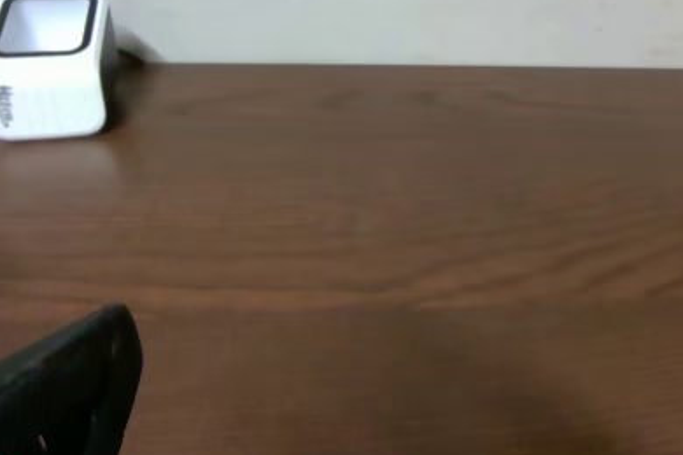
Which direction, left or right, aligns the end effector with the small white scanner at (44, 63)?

Left

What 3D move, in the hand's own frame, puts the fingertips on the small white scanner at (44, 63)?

Left by 11.1in, then down by 1.8in, then forward by 13.3in

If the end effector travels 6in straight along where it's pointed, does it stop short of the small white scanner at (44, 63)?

Yes

